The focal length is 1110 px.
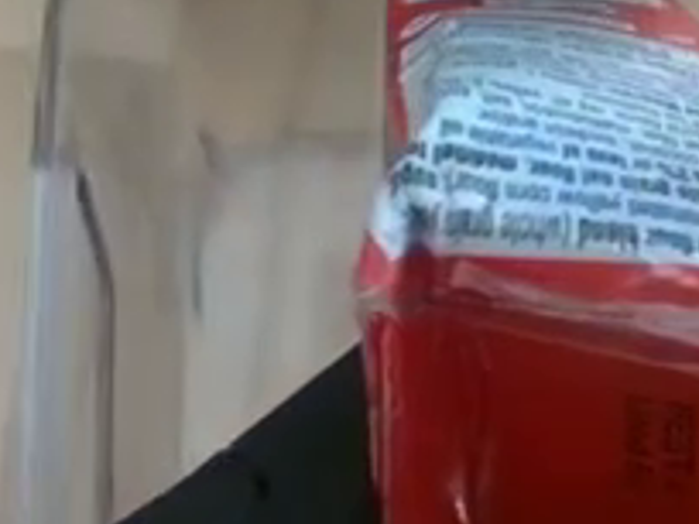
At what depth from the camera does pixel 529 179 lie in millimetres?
75

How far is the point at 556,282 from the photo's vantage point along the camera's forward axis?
6.6 cm

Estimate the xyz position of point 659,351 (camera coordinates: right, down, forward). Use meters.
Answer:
(0.018, 0.005, 0.065)

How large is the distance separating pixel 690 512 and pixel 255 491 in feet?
0.088

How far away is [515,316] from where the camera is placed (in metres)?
0.066

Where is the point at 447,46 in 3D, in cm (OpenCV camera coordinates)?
(0.9, -1.9, 9.7)

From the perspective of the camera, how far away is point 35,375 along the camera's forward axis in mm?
248

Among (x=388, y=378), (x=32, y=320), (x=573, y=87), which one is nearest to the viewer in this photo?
(x=388, y=378)

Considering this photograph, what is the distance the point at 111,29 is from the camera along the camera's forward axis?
0.267 metres

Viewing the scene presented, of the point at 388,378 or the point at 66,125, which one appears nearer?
the point at 388,378

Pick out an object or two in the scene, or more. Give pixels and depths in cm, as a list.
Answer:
- red box (621, 351): 6.5 cm

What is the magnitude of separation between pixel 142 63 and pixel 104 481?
0.094 meters

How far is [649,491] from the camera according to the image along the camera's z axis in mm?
67

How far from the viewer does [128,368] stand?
24.9cm

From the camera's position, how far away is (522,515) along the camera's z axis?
2.70 inches

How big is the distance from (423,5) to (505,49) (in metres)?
0.017

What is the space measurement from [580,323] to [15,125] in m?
0.216

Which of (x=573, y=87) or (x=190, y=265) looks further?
(x=190, y=265)
